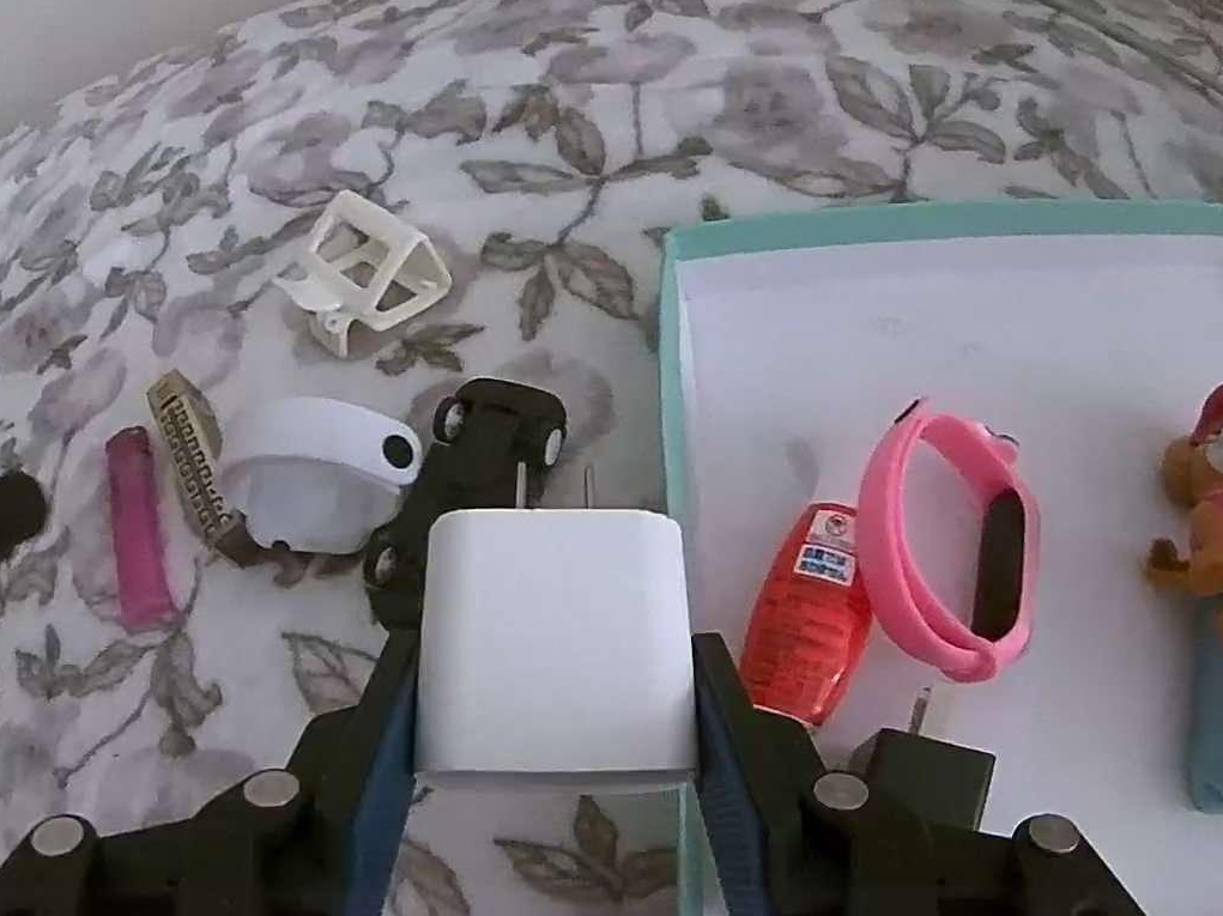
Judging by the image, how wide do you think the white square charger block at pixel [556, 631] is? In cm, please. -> 3.9 cm
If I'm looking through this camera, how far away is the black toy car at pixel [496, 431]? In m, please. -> 0.192 m
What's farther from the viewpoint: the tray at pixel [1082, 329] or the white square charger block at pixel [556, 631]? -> the tray
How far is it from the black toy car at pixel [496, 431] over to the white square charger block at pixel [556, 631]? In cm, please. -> 9.5 cm
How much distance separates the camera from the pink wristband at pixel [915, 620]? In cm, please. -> 13.8 cm
